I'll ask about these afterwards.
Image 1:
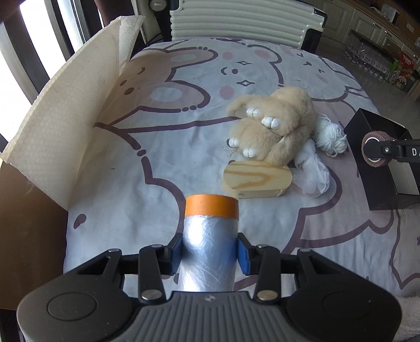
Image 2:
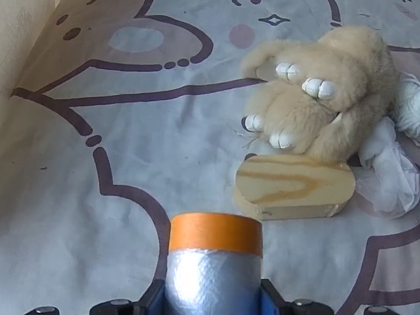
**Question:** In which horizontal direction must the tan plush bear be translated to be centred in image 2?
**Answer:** Left.

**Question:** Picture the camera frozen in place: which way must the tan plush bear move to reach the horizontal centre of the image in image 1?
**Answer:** Left.

